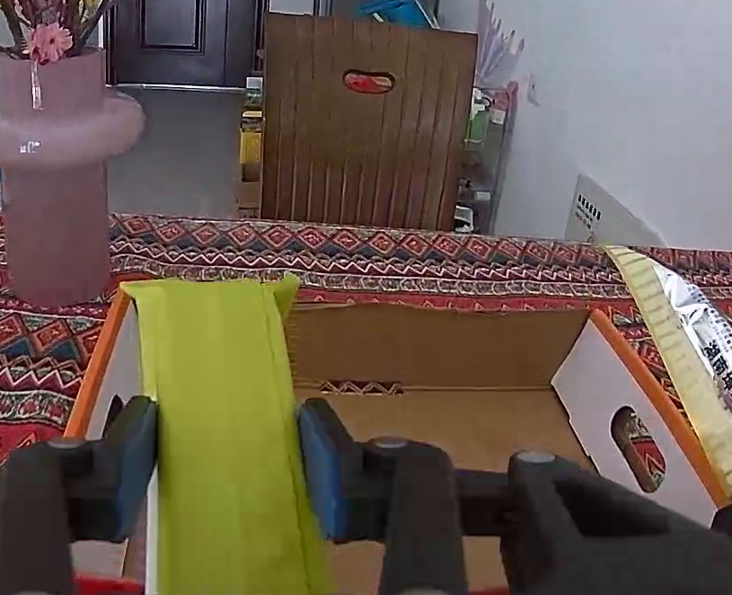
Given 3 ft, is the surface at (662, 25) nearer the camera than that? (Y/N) N
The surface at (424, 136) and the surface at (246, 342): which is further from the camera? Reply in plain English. Given the surface at (424, 136) and the surface at (246, 342), the farther one from the lens is the surface at (424, 136).
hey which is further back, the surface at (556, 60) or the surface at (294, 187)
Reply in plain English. Of the two, the surface at (556, 60) and the surface at (294, 187), the farther is the surface at (556, 60).
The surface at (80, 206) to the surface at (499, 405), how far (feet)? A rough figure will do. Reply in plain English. The estimated distance from the surface at (499, 405) to the surface at (80, 206) is 1 ft.
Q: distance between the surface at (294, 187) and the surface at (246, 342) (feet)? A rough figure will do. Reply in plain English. distance from the surface at (294, 187) to the surface at (246, 342) is roughly 4 ft
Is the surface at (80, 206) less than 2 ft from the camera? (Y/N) Y
